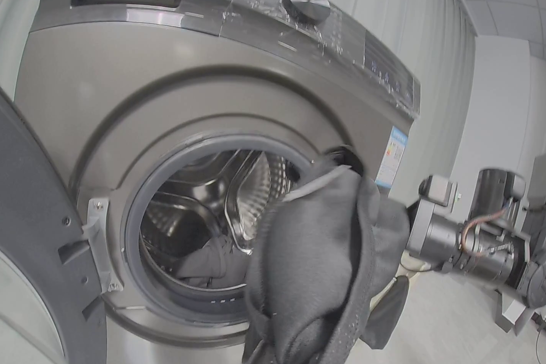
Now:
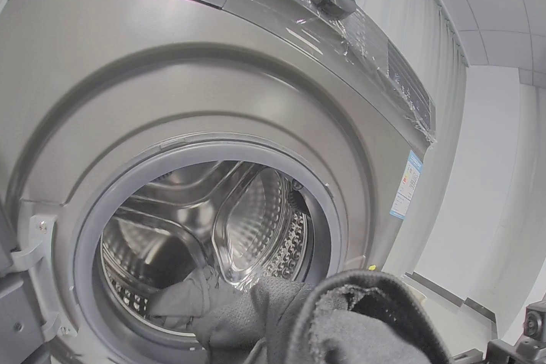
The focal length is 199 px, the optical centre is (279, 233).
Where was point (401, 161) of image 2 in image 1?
[383, 137]
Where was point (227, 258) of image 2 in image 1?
[239, 228]
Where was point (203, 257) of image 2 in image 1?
[218, 227]
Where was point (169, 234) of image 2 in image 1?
[186, 209]
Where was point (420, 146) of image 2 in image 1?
[403, 123]
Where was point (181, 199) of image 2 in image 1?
[196, 178]
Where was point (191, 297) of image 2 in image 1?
[210, 261]
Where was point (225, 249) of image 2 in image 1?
[236, 221]
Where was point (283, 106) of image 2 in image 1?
[275, 104]
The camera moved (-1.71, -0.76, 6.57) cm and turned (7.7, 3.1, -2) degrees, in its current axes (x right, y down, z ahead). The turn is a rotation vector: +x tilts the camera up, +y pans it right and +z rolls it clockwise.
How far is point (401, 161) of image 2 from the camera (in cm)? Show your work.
In image 1: (383, 137)
Lens distortion: too large to triangulate
Estimated depth ≈ 26.3 cm
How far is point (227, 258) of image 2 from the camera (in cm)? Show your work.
In image 1: (239, 228)
Lens distortion: small
Corrected for the turn = (239, 228) rotated by (-7.7, -3.1, 2) degrees = (227, 253)
Parallax in y = 253 - 258 = -5 px, too small to triangulate
Estimated depth ≈ 51.6 cm
